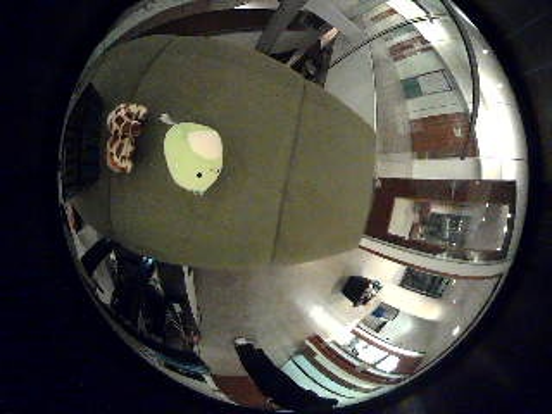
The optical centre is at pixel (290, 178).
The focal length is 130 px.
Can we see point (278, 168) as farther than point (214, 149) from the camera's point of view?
Yes

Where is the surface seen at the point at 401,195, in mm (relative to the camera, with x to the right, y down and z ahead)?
(1285, 234, 1233)

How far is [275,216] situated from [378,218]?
1556 mm

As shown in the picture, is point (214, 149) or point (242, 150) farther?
point (242, 150)

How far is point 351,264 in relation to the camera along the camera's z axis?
140.5 centimetres

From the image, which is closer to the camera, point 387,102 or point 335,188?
point 335,188

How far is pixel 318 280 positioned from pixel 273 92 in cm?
161.9

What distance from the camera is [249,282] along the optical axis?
0.794 metres

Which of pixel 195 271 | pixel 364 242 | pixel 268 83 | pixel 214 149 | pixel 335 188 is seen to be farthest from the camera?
pixel 364 242

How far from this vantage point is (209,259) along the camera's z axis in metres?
0.289

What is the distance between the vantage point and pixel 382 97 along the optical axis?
1698mm

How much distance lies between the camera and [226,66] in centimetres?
29.2

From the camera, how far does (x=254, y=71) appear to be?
1.108 ft

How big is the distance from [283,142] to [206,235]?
0.356 m

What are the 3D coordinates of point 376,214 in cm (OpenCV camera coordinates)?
(106.5, 49.0, 141.4)

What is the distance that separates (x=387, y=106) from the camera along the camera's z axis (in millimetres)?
1603

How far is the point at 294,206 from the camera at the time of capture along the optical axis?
424mm

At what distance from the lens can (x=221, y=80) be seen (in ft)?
0.954

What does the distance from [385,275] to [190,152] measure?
240.0 cm

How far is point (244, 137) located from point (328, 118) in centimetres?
35.0

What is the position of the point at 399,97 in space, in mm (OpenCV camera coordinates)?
(1693, -1247, 1442)

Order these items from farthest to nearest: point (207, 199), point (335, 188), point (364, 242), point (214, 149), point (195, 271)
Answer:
1. point (364, 242)
2. point (195, 271)
3. point (335, 188)
4. point (207, 199)
5. point (214, 149)

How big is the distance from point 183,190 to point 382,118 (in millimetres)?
2380
